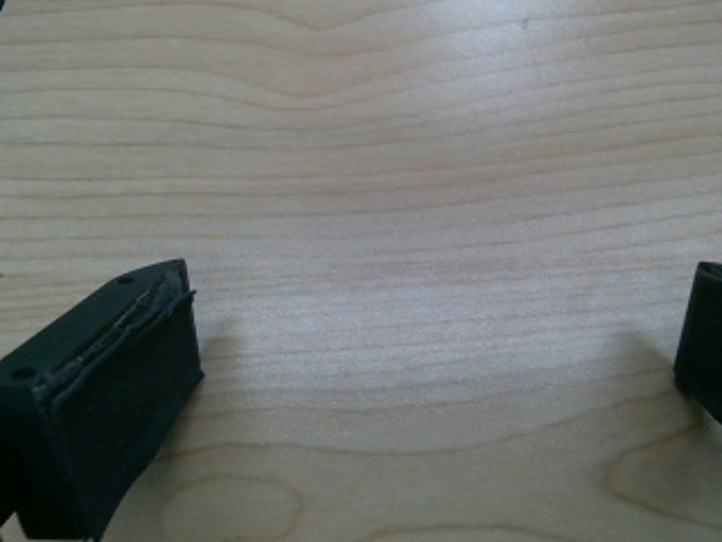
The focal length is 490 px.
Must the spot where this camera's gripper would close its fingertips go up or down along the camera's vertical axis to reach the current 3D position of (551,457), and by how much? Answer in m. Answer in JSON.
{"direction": "down", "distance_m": 0.027}

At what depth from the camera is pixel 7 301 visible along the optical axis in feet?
0.340

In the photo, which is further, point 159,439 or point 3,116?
point 3,116

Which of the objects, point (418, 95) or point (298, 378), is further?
point (418, 95)

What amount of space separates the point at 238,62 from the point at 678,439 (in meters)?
0.131

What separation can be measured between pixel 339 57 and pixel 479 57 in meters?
0.037

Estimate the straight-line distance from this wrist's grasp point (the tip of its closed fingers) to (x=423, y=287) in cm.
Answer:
1.3

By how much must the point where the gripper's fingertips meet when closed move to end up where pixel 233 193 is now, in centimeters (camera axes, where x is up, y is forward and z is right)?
(2.4, 0.0, -4.5)

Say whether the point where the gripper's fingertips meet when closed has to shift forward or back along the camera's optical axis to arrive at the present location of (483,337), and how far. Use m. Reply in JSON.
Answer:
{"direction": "back", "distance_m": 0.017}

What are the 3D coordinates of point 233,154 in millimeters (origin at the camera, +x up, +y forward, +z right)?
(28, 117, -30)

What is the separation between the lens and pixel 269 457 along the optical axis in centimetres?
8.8

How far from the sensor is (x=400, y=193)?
11.0 centimetres

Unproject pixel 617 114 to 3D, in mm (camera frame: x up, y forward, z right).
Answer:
(38, 116, 62)

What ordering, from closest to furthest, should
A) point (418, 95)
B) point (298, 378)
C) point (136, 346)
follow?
1. point (136, 346)
2. point (298, 378)
3. point (418, 95)

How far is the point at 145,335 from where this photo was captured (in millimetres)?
70

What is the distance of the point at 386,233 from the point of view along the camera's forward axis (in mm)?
105

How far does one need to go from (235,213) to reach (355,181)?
2.8 cm

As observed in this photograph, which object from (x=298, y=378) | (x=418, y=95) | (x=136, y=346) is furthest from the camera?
(x=418, y=95)

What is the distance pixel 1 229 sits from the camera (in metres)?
0.111

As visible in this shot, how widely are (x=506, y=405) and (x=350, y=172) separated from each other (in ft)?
0.198

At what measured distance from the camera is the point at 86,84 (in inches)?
5.08

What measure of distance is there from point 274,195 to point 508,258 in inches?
2.11

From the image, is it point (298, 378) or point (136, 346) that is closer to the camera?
point (136, 346)

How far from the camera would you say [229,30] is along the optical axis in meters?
0.135

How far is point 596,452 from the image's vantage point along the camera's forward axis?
0.085 m

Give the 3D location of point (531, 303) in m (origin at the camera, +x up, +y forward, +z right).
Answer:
(-0.007, 0.097, 0.034)

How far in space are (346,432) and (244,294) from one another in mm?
35
